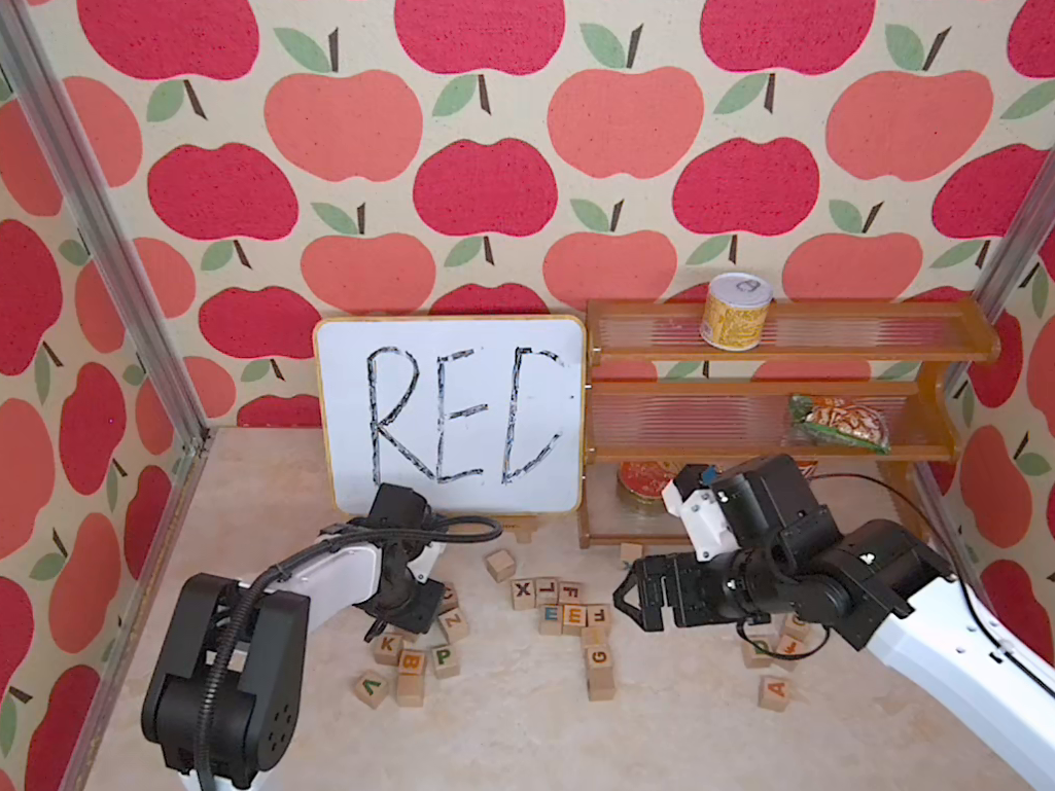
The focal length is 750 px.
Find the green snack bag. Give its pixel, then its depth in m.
(844, 419), 0.955 m
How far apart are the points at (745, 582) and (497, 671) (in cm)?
42.9
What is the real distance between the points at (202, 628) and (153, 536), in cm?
70.5
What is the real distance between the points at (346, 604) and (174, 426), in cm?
71.7
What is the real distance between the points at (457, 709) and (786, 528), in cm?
52.0
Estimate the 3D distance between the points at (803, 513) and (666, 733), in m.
0.440
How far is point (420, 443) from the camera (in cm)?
101.6
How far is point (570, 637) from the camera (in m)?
0.987
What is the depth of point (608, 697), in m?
0.935
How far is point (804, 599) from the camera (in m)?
0.533
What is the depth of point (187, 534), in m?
1.103
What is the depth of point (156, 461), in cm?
116.0
